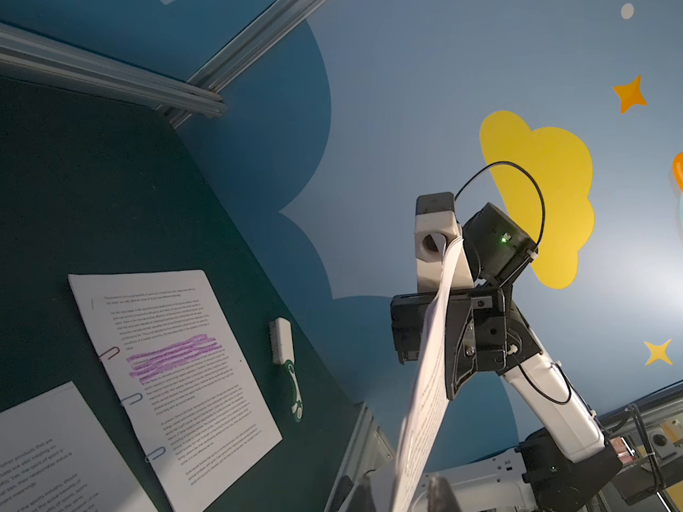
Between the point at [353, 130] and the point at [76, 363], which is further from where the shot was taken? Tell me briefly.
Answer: The point at [353, 130] is farther.
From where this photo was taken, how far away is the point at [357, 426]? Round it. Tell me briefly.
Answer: Roughly 0.79 meters.
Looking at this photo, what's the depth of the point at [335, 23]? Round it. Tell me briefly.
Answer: 0.70 meters from the camera.
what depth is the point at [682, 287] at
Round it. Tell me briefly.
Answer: Close to 0.61 meters.
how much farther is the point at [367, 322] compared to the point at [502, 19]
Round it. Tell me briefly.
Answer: It's 0.19 meters deeper.
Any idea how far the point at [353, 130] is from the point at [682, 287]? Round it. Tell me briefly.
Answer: I get 0.72 meters.
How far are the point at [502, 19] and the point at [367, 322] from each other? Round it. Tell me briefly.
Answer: Best guess: 0.61 meters.
